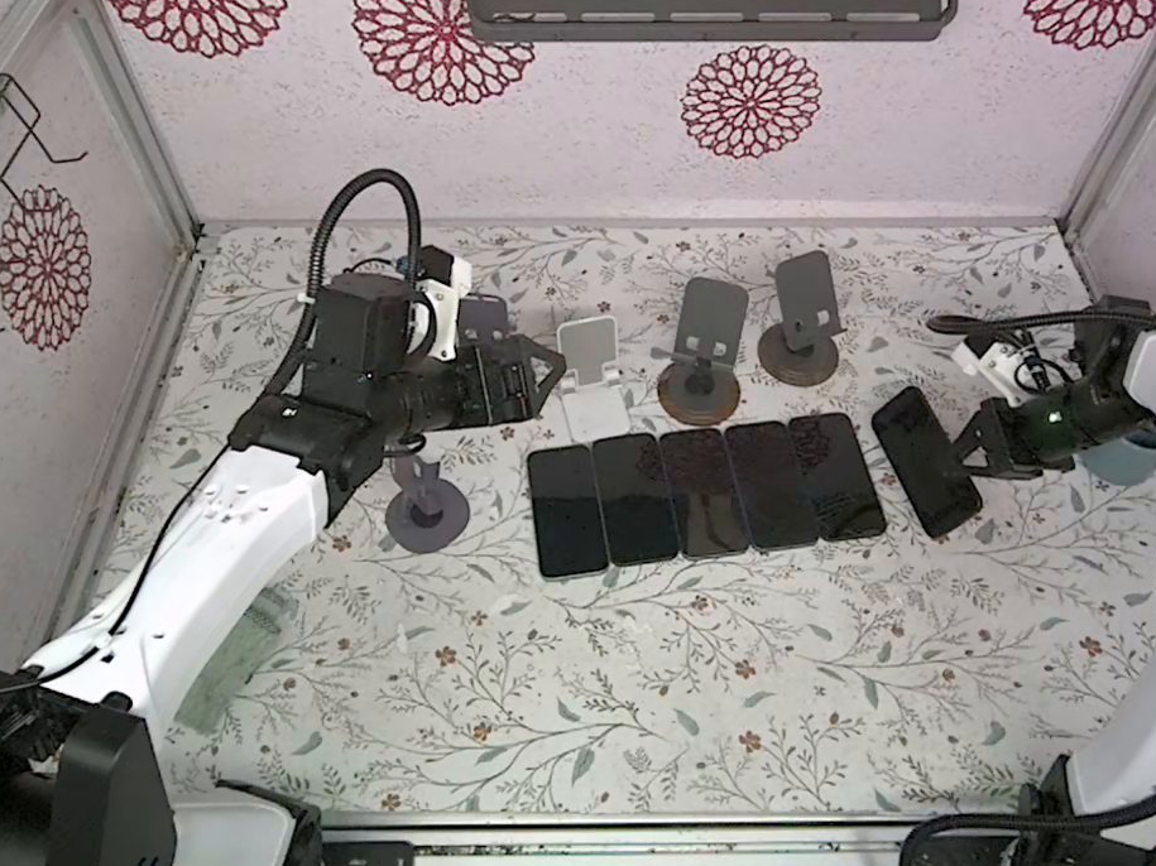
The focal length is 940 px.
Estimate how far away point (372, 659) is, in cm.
88.1
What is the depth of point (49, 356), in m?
0.985
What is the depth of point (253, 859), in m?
0.613
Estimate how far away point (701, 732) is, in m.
0.839
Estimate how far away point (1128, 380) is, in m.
0.715
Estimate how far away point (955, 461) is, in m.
0.923
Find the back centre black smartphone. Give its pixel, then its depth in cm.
(576, 544), 94.8 cm
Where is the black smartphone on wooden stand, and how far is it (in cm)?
(634, 489), 99.5 cm
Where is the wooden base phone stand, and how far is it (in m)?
(700, 386), 1.061 m
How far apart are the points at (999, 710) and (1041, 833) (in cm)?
17.4
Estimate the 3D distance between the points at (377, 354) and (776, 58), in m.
0.670
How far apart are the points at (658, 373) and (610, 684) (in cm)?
35.5
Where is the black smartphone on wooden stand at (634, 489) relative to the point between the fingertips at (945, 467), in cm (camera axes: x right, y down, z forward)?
-30.6, 3.2, 6.0
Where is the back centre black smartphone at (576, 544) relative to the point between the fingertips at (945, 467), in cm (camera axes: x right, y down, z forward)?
-36.7, 8.0, 1.3
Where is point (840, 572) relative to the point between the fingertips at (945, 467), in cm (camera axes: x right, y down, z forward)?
-10.4, 10.5, 0.3
